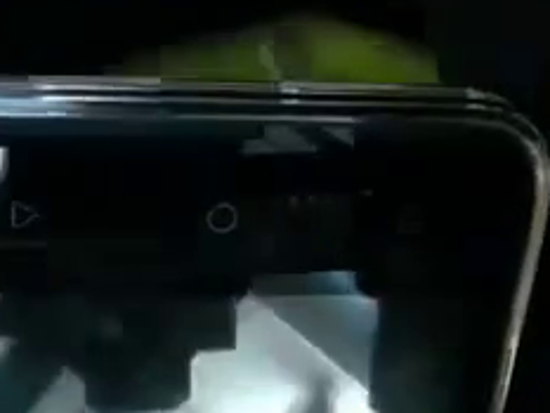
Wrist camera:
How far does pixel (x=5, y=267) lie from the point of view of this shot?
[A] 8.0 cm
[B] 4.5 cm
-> A
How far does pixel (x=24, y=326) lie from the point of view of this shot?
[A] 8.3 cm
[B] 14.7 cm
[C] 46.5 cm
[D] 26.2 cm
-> A
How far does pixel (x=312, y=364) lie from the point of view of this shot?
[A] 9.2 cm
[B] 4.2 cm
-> A
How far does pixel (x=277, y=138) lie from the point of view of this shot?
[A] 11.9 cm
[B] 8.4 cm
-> B
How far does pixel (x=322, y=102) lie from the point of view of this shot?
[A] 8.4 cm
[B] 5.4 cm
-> A
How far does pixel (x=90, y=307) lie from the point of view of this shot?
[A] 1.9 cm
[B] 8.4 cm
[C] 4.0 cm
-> B
